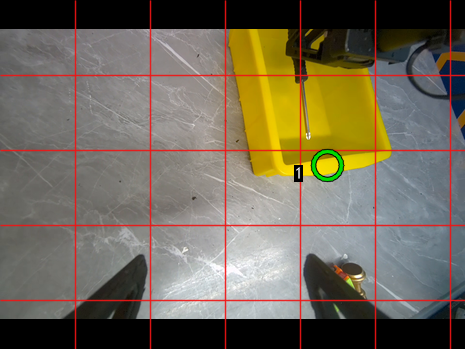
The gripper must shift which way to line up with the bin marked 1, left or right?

right

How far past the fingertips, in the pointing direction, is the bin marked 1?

0.106 metres

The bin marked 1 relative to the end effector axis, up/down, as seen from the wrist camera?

up 0.010 metres

